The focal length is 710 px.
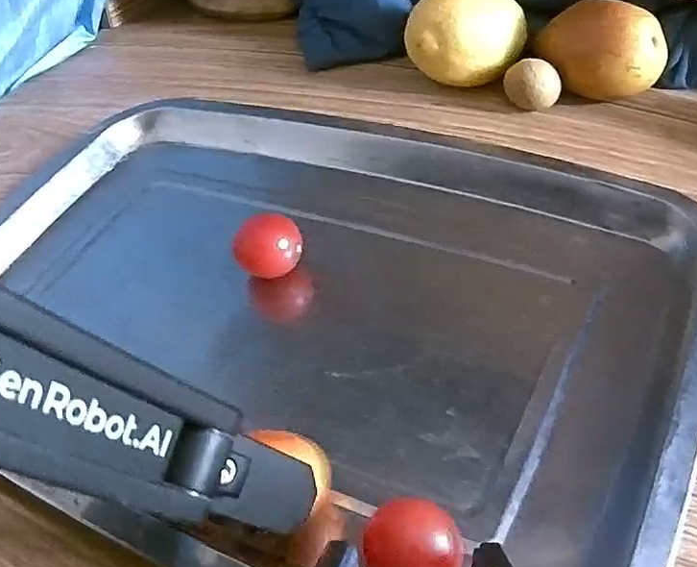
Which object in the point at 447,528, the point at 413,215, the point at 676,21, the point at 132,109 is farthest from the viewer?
the point at 132,109

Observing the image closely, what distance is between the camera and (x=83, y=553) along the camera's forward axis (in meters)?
0.19

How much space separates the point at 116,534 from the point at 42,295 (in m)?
0.14

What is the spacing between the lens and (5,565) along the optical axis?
189 mm

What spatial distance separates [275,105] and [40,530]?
9.46 inches

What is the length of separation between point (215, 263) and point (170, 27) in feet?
0.90

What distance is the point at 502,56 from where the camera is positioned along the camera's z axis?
327 millimetres

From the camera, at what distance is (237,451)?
0.14 metres

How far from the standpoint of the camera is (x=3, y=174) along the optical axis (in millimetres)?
361

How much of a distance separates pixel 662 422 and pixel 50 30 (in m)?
0.45

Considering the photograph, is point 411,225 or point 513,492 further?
point 411,225

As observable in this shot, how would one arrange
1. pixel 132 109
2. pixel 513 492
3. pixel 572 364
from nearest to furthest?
pixel 513 492 < pixel 572 364 < pixel 132 109

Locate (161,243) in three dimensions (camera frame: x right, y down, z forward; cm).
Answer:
(-7.7, -1.8, 28.9)

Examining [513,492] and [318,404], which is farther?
[318,404]

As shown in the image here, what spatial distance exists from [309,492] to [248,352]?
80 millimetres

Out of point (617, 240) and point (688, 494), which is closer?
point (688, 494)

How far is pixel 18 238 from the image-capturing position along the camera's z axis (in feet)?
0.99

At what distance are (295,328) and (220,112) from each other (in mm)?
139

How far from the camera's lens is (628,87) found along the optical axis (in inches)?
11.96

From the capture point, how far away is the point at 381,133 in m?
0.30

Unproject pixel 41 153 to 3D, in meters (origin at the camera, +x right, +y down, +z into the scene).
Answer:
(-0.170, -0.076, 0.370)

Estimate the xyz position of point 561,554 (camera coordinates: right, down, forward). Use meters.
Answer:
(0.054, 0.069, 0.169)

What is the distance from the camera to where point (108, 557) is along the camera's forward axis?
18.6 centimetres
